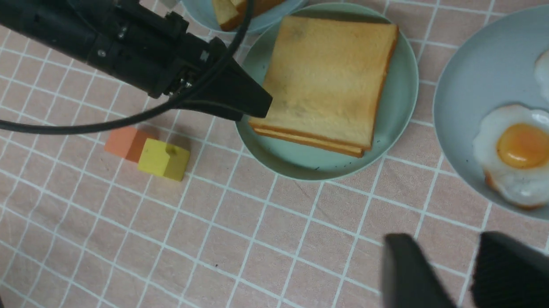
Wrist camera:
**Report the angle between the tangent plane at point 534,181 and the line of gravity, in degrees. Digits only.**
81

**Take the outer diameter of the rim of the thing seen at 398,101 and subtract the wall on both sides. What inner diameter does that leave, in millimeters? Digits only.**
170

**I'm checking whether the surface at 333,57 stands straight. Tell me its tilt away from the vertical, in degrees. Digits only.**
83

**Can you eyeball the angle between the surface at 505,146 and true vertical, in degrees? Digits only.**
72

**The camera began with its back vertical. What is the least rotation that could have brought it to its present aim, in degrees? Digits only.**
65

